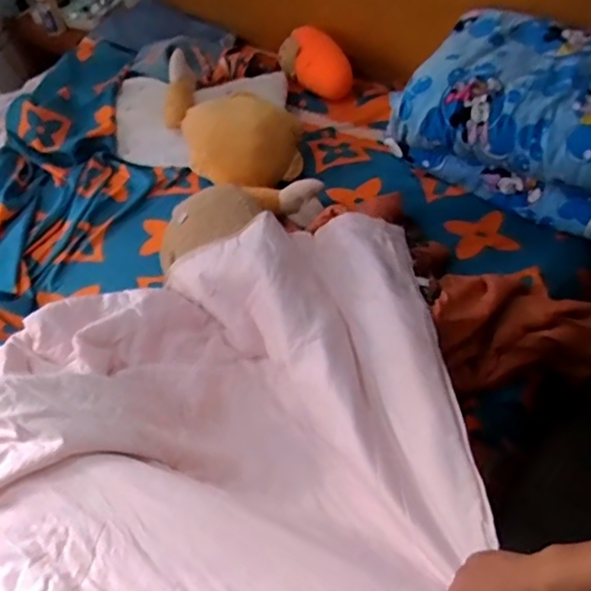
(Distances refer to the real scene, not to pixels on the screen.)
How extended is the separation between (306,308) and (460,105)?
1.996 ft

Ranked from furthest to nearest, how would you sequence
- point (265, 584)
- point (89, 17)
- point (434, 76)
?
point (89, 17) → point (434, 76) → point (265, 584)

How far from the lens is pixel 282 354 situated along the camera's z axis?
3.256 feet

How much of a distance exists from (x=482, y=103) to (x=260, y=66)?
851 mm

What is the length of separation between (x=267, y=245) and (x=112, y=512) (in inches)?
21.56

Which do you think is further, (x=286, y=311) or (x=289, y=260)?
(x=289, y=260)

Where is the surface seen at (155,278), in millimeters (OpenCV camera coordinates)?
(-311, -34, 1362)

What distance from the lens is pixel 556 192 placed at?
4.302 ft

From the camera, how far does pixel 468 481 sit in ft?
2.276

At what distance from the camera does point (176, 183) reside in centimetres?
167.2

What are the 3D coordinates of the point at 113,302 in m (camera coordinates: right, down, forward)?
(-0.372, 0.019, 1.255)

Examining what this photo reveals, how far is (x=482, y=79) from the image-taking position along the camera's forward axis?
1.330 m

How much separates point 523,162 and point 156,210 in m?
0.916

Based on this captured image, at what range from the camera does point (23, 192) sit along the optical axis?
169.2 centimetres

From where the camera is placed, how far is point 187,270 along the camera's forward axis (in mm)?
1243

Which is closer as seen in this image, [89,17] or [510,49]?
[510,49]

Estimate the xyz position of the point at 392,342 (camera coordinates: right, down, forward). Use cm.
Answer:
(15.4, 7.5, 92.8)

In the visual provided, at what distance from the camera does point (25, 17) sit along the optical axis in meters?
2.570

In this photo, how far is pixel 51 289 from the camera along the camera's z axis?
4.754 ft

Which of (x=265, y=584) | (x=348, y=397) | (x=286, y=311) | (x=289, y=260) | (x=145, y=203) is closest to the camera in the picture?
(x=265, y=584)

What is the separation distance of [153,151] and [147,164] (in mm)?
38

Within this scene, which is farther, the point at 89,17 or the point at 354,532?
the point at 89,17

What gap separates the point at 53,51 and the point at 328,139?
1.505 m
